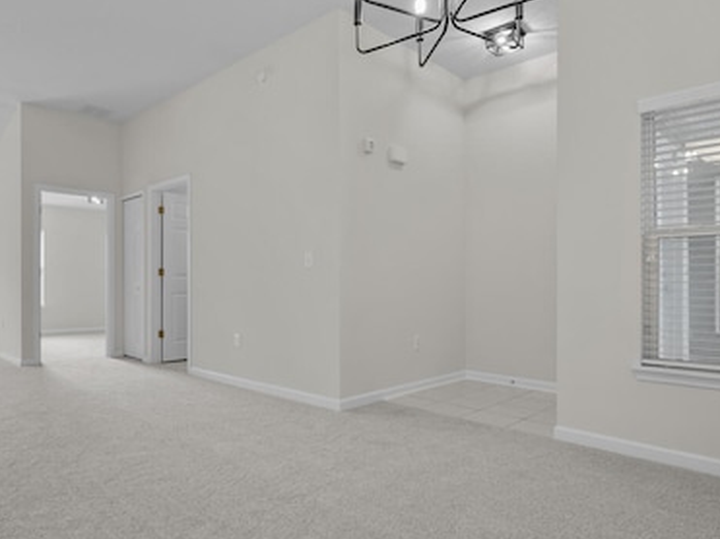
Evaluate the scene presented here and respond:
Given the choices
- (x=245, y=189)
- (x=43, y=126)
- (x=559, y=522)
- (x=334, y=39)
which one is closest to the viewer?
(x=559, y=522)

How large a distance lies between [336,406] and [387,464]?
1.08 meters

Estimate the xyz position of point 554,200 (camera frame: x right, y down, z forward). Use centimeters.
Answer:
(162, -59, 470)

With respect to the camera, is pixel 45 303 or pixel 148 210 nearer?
pixel 148 210

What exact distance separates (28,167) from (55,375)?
7.50 ft

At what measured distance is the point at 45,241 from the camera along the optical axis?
8287 mm

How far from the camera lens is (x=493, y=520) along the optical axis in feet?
6.99

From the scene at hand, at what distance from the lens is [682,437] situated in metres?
2.87

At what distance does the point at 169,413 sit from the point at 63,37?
311 centimetres

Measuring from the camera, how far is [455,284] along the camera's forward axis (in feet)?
16.6

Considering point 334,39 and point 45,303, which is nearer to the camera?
point 334,39

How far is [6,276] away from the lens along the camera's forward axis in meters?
5.56

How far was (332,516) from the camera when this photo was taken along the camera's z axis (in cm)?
208

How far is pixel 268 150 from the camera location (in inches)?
169

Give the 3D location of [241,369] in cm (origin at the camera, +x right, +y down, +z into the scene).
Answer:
(-108, 89, 449)

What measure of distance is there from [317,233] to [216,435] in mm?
1648

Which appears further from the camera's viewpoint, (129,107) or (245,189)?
(129,107)

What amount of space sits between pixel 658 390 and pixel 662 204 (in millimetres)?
983

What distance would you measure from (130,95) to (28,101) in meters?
1.15

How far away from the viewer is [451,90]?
5043 millimetres

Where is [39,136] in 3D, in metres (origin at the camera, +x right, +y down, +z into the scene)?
(-3.58, -1.48, 5.33)

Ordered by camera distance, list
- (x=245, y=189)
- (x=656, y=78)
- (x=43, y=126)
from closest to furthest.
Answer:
(x=656, y=78) → (x=245, y=189) → (x=43, y=126)

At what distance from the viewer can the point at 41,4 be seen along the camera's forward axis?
342 cm
